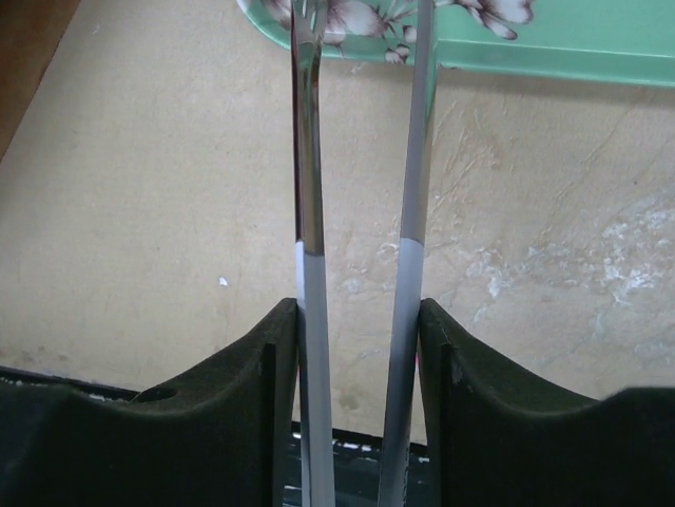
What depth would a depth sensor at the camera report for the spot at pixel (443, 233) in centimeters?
23.2
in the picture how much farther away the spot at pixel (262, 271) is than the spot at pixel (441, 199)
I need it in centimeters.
4.6
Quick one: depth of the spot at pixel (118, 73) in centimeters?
25.7
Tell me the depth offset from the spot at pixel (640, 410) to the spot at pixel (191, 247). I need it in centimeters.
24.9
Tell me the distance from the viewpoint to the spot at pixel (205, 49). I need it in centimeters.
23.7
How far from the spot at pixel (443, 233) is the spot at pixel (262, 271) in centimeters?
10.9
